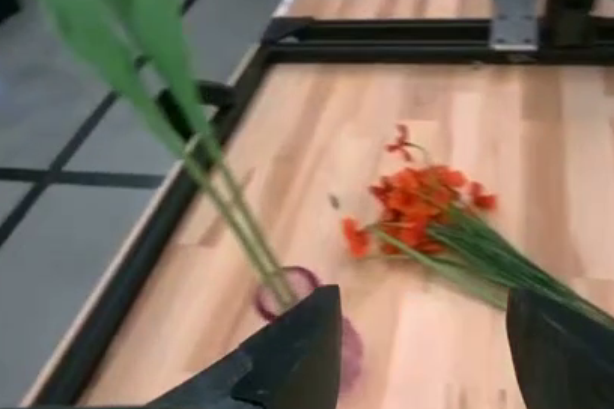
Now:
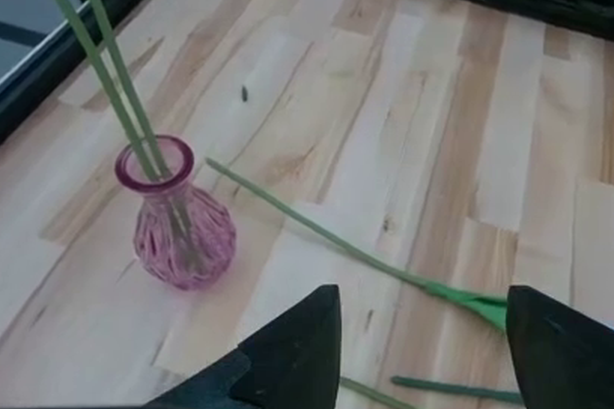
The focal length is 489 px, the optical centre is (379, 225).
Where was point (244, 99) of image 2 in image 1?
[336, 207]
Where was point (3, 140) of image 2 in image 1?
[142, 289]
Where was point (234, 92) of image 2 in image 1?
[325, 202]
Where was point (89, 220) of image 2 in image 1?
[225, 349]
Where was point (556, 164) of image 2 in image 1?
out of view
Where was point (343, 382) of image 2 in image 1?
out of view
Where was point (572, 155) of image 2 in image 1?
out of view
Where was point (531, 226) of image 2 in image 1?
out of view
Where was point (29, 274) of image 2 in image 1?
out of view
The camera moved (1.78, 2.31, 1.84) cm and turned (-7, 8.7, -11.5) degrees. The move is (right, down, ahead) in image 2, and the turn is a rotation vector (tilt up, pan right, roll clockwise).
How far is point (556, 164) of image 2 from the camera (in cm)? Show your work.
Match in image 1: out of view, so can't triangulate
Depth by eye ≈ 43.1 cm
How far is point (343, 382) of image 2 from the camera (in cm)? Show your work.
Match in image 1: out of view, so can't triangulate
Depth by eye ≈ 30.7 cm
